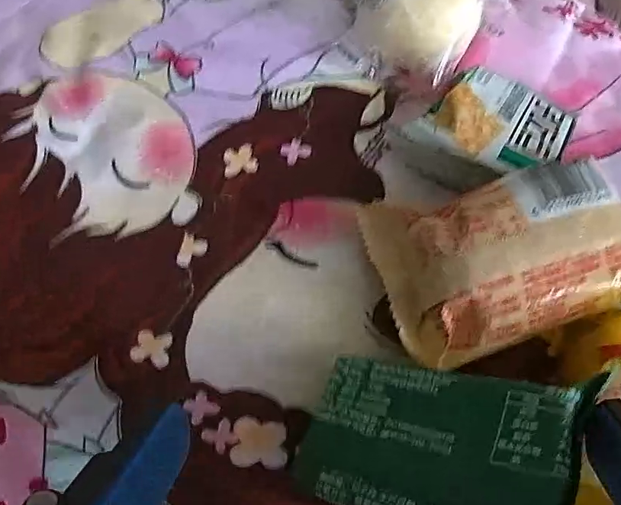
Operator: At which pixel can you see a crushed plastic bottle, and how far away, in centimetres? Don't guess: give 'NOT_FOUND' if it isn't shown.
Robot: NOT_FOUND
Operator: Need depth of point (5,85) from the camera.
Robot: ~18.2 cm
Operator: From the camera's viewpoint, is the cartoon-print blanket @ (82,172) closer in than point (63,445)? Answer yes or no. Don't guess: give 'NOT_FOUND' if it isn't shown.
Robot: No
